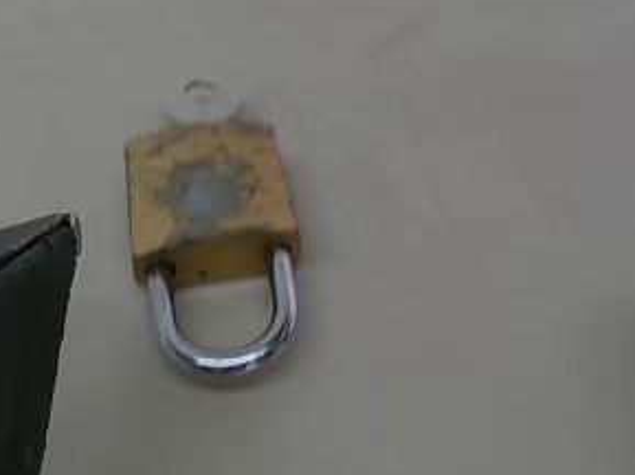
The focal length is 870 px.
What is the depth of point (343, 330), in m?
0.113
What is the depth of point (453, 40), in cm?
15.3
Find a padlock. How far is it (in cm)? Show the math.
Pixel: (214, 221)
Endpoints: (133, 240), (297, 230)
Apparent size = sqrt((297 - 133)**2 + (240 - 230)**2) = 164 px
Actual size ~ 2.2 cm
Distance = focal length * actual size / apparent size = 870 * 2.2 / 164 = 11.7 cm
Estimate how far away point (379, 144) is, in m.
0.136
